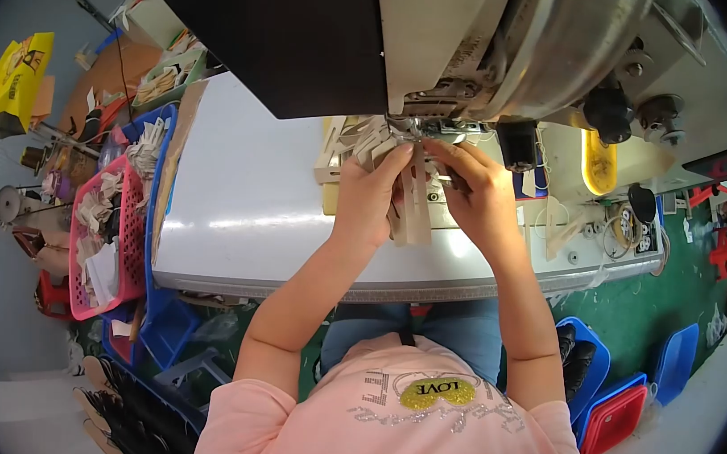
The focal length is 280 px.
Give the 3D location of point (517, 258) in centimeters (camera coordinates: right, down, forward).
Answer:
(15.2, 3.1, 23.9)

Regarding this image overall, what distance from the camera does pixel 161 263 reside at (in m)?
0.467

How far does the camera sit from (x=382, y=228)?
0.260 m

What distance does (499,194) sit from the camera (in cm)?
21.0

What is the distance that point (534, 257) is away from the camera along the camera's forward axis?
39.1 centimetres

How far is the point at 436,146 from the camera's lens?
0.774 ft

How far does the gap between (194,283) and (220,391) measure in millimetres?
293

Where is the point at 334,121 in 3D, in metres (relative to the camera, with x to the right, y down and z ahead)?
(-0.049, -0.183, 0.448)

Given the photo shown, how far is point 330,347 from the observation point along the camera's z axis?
546 millimetres

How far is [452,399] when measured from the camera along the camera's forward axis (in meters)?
0.228

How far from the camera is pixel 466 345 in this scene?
0.473 m

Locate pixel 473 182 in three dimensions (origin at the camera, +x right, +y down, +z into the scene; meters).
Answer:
(0.093, -0.038, 0.218)

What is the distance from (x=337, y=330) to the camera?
1.839ft

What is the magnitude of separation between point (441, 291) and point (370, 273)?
0.386ft
